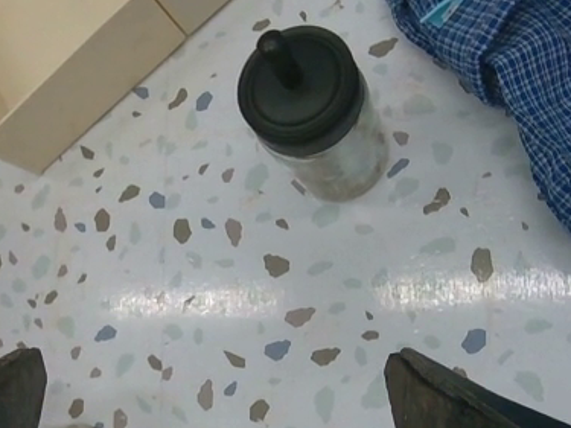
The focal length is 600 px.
8 centimeters forward along the gripper axis — would that still leave it short of the black knobbed lid?
A: Yes
B: No
A
Please report the left/right offset of the black knobbed lid from the gripper.
A: right: 4.3 centimeters
B: left: 4.3 centimeters
A
